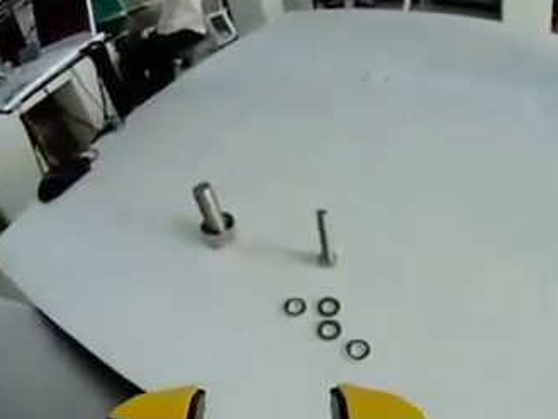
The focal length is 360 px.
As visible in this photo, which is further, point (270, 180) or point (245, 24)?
point (245, 24)

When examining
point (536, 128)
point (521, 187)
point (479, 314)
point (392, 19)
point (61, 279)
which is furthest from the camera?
point (392, 19)

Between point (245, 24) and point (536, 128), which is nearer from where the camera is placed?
point (536, 128)

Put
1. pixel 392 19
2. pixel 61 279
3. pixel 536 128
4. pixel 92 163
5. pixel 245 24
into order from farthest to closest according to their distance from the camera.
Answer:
pixel 245 24 → pixel 392 19 → pixel 92 163 → pixel 536 128 → pixel 61 279

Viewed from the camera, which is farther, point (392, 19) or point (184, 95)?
point (392, 19)

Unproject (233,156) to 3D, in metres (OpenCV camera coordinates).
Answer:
(-0.062, -0.072, 0.485)

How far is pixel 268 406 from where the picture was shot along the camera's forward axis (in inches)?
9.16

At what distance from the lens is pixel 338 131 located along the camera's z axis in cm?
48.4

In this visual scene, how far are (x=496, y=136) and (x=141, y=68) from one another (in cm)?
249.0

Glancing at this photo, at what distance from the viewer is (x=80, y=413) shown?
24.7cm

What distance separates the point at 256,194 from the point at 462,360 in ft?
0.919

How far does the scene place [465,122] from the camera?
1.491 feet

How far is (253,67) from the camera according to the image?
2.449ft

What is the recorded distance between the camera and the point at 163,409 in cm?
8.2

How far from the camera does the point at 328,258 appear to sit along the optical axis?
0.317 metres

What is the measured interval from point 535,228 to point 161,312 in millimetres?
380

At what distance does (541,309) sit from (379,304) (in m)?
0.150

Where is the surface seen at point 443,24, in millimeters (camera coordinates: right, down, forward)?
(466, -520, 836)

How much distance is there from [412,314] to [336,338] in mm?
65

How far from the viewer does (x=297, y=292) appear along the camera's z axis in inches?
12.00

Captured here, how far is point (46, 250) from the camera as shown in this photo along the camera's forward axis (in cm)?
42.1

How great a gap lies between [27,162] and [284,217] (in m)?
1.970

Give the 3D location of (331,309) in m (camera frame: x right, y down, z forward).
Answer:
(0.044, 0.082, 0.287)
